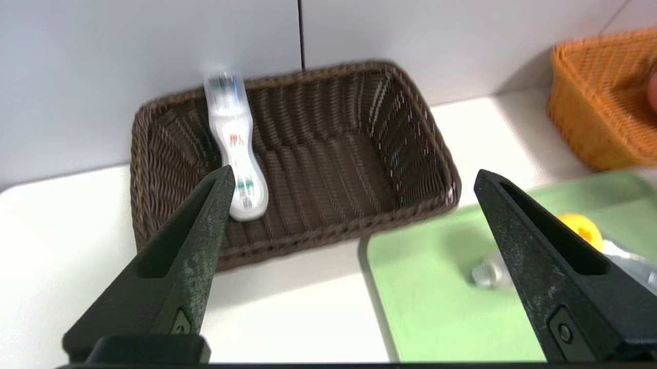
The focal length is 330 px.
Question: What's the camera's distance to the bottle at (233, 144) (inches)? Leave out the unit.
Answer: 13.3

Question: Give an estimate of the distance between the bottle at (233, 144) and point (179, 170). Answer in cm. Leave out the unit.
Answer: 8.2

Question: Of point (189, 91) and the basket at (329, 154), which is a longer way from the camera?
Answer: basket at (329, 154)

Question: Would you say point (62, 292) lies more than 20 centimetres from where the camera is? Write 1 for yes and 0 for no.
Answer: 1

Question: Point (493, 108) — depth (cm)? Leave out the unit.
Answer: 49.1

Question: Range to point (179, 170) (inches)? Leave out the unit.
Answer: 14.6

